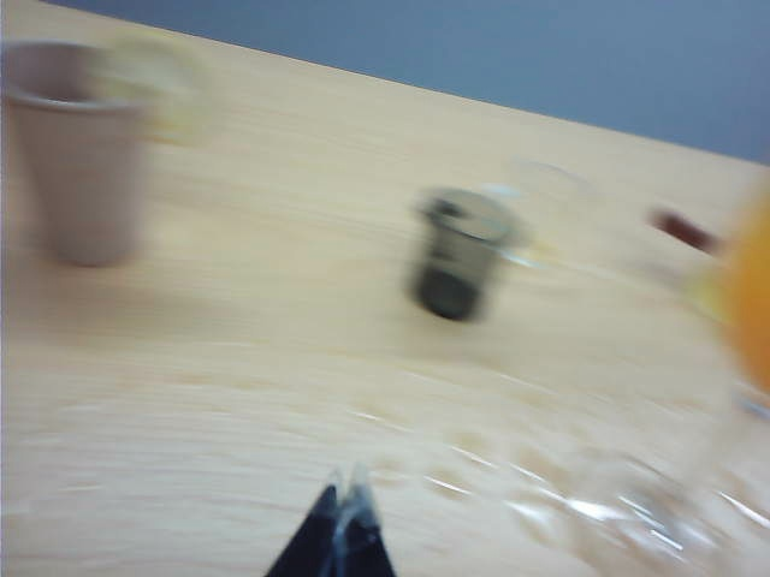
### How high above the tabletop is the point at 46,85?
7.4cm

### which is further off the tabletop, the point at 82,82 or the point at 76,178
The point at 82,82

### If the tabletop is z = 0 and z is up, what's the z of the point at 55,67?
8.3cm

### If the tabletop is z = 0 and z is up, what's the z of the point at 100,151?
7.1cm

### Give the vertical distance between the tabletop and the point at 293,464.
0.0cm

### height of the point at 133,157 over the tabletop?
6.4cm

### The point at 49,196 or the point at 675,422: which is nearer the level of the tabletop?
The point at 675,422

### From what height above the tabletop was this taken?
20.4cm

